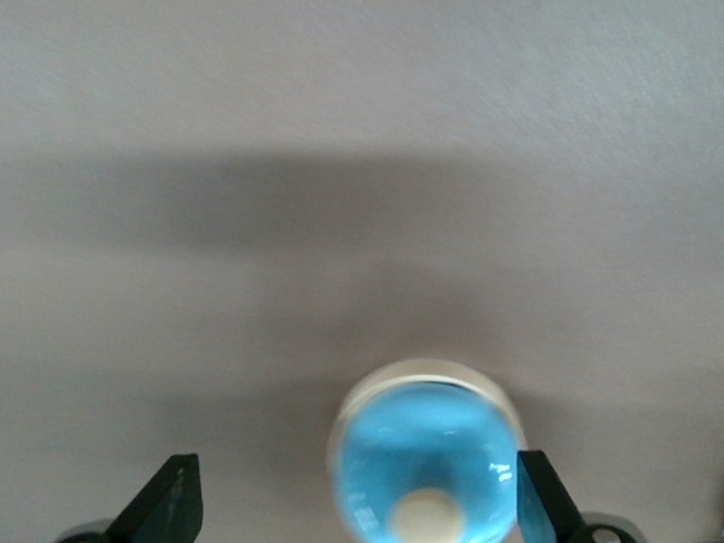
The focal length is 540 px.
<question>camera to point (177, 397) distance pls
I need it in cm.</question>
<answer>19.3</answer>
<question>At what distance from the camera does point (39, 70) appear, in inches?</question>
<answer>6.8</answer>
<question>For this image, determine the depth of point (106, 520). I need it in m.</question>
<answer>0.209</answer>
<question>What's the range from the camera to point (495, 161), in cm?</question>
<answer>15.8</answer>
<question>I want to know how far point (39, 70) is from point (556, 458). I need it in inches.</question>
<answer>8.2</answer>
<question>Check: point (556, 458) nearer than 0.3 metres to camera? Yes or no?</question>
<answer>Yes</answer>
